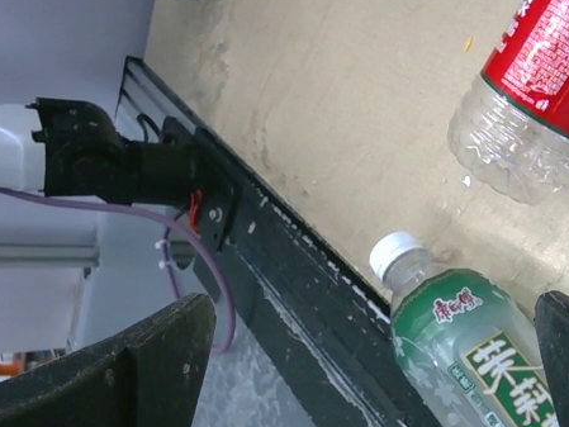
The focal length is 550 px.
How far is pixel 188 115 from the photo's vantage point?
64.2 cm

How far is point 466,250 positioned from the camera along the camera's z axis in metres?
0.299

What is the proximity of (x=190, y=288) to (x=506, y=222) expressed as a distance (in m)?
0.397

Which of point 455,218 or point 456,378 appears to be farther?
point 455,218

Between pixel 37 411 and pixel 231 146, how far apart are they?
0.483 meters

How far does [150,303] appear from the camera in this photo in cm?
70.1

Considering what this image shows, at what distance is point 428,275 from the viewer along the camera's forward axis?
27.6cm

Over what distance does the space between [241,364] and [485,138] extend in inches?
13.72

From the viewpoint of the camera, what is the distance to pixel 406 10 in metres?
0.352

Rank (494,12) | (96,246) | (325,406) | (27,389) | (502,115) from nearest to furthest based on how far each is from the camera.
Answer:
1. (27,389)
2. (502,115)
3. (494,12)
4. (325,406)
5. (96,246)

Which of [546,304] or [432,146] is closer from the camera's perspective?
[546,304]

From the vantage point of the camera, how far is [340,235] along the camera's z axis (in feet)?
1.311

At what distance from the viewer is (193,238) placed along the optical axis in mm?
576

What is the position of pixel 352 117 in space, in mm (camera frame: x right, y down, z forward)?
(50, -69, 394)

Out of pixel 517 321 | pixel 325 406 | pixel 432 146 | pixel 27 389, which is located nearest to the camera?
pixel 27 389

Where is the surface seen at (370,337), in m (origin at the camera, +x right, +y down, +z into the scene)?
(0.058, 0.084, 0.361)

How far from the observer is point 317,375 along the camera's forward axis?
0.402 metres

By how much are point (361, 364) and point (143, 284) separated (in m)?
0.427

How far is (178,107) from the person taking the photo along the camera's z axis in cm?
66.1

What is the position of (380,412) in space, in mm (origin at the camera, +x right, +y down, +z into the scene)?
(62, 130, 346)

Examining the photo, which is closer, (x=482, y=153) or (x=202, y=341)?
(x=202, y=341)

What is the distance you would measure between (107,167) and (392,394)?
32.7 cm

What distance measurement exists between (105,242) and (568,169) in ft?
2.508
